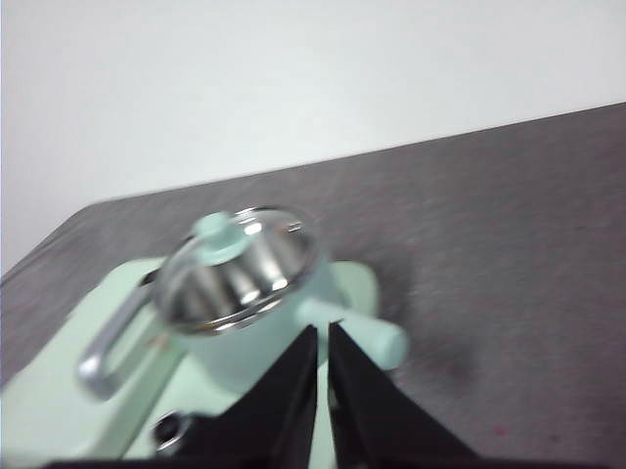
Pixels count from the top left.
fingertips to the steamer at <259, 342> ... left by 4.8 cm / down by 12.9 cm / forward by 18.1 cm
